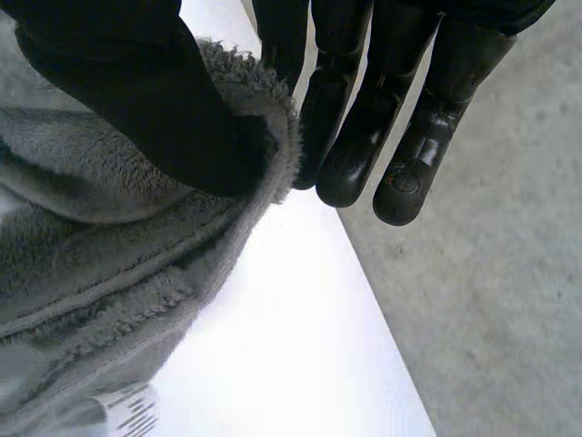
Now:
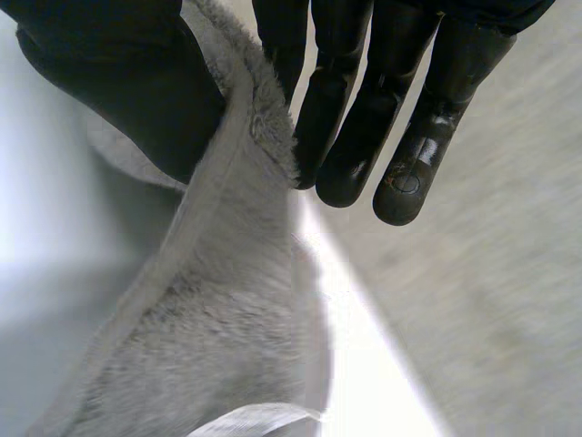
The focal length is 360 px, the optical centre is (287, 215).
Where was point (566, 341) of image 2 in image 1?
[553, 348]
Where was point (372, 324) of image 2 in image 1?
[373, 310]
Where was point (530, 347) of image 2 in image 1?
[519, 349]
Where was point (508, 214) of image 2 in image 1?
[518, 223]
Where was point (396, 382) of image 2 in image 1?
[388, 365]
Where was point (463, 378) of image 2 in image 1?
[452, 369]
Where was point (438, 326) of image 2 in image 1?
[435, 319]
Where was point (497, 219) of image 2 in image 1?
[506, 227]
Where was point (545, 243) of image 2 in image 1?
[549, 255]
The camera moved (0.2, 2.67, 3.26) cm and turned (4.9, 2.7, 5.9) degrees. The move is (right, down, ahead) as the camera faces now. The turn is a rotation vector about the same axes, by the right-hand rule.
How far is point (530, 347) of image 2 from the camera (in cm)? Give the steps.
Same point in image 1: (519, 349)
Lens distortion: small
With the camera's turn undone = (519, 349) rotated by (-4.9, -2.7, -5.9) degrees = (517, 356)
Disparity in x = 517 - 530 = -13 px
Pixels from centre = 517 - 287 = 230 px
Depth = (focal length * move right - pixels from centre * move ahead) / disparity = (360 * 0.2 - 230 * 3.26) / (-13) = (72 - 749.8) / (-13) = -677.8 / (-13) = 52.1 cm
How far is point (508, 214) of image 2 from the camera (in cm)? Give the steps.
Same point in image 1: (518, 223)
Lens distortion: small
With the camera's turn undone = (518, 223) rotated by (-4.9, -2.7, -5.9) degrees = (497, 231)
Disparity in y = 231 - 214 = 17 px
Pixels from centre = 231 - 215 = 16 px
Depth = (focal length * move down - pixels from centre * move ahead) / disparity = (360 * 2.67 - 16 * 3.26) / 17 = (961.2 - 52.16) / 17 = 909.04 / 17 = 53.5 cm
